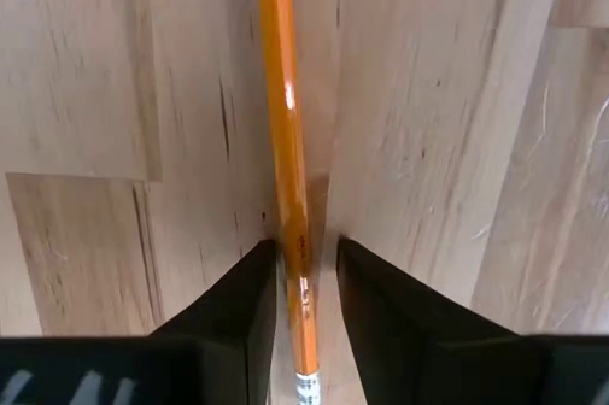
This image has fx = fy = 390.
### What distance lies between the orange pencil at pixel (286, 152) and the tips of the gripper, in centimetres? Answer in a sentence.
The distance separating the orange pencil at pixel (286, 152) from the fingertips is 3.3 centimetres.

